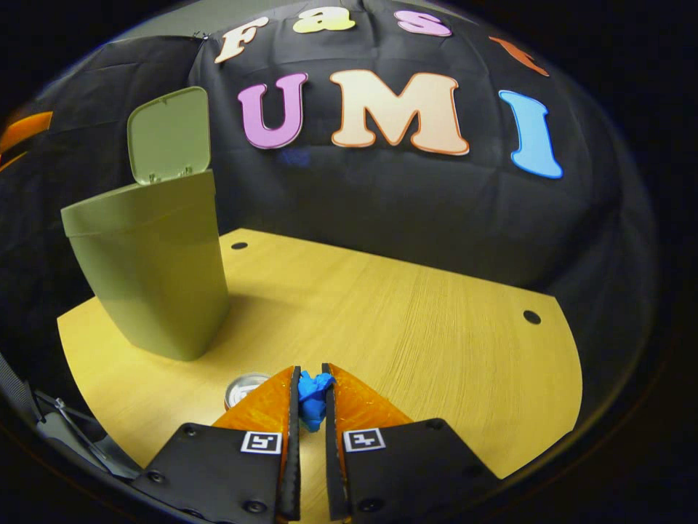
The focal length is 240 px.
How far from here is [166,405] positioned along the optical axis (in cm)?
18.2

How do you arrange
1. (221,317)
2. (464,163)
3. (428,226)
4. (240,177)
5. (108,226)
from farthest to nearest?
(240,177)
(428,226)
(464,163)
(221,317)
(108,226)

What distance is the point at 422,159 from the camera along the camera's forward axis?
513 millimetres

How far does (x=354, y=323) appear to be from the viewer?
0.396 metres

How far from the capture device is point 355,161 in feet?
1.885

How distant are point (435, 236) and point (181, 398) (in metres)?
0.646

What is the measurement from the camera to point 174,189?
19.3 cm

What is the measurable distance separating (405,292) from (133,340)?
1.740ft

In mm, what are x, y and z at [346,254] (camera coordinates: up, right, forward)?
(25, -6, 668)

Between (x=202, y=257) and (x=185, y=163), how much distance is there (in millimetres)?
182

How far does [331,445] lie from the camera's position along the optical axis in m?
0.062

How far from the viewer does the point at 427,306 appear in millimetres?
457

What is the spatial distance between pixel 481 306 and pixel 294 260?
1.565 ft

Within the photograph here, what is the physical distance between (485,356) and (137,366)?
56.6 centimetres

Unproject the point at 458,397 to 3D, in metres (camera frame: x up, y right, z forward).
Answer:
(-0.200, 0.163, 0.256)

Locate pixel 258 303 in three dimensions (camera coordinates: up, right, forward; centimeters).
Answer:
(-8.7, -17.0, 42.3)

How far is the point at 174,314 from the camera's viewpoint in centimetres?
22.7

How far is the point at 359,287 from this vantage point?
50.7 centimetres

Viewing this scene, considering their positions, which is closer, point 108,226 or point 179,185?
point 108,226

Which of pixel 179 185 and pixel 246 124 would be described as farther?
pixel 246 124

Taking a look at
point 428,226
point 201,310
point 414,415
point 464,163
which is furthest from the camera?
point 428,226

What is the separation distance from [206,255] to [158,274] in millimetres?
99

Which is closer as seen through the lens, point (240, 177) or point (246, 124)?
point (246, 124)
